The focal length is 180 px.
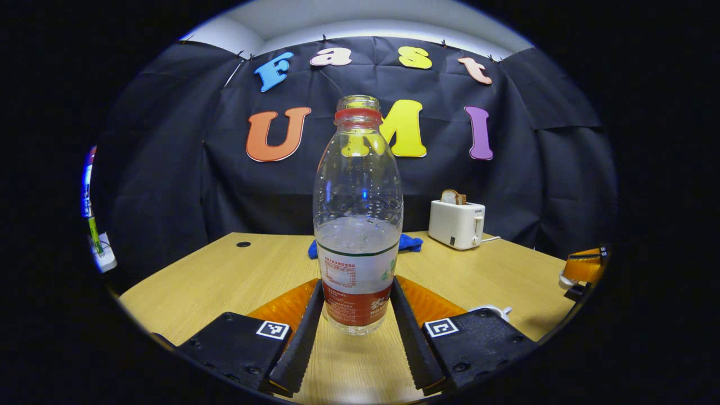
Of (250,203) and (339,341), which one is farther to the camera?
(250,203)

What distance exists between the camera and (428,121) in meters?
0.636

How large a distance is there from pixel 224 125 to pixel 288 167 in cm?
46.0

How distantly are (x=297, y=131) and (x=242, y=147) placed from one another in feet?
0.849

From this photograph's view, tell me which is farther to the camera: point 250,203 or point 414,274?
point 250,203

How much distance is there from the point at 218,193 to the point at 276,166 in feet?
1.073

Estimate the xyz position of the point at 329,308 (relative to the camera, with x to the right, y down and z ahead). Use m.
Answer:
(-0.023, 0.091, 0.119)

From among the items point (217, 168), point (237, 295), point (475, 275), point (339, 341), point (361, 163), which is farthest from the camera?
point (217, 168)

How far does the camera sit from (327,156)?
0.099 metres

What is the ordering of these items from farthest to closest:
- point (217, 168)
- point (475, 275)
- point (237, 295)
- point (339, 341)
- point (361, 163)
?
point (217, 168) > point (475, 275) > point (237, 295) > point (339, 341) > point (361, 163)

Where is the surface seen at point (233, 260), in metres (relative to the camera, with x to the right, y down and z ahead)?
(-0.342, 0.166, 0.382)

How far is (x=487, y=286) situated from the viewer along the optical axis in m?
0.262

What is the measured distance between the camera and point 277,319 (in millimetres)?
77

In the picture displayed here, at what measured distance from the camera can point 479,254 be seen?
42.3cm

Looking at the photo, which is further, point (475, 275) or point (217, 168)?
point (217, 168)

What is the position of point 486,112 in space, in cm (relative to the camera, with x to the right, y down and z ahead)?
(63.0, -52.9, 59.9)

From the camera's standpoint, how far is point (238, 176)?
62.2 centimetres

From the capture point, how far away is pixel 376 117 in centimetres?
9.5

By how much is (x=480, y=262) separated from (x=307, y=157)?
0.689 metres

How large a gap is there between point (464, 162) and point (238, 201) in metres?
0.977

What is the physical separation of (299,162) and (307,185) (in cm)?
10.7

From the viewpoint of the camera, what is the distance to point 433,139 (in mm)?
642

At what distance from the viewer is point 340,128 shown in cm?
9.8
